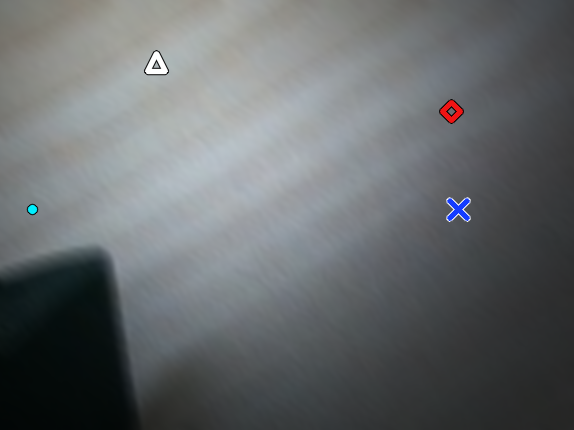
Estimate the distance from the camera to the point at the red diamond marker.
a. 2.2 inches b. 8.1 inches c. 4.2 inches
c
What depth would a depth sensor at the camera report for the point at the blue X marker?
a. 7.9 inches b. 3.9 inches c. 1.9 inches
b
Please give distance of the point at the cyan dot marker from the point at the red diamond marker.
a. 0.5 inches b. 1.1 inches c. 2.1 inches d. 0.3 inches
c
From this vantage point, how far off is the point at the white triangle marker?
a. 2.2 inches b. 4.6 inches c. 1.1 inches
b
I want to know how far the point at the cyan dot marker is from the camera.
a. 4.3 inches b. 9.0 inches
a
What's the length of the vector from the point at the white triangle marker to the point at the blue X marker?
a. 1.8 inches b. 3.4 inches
a
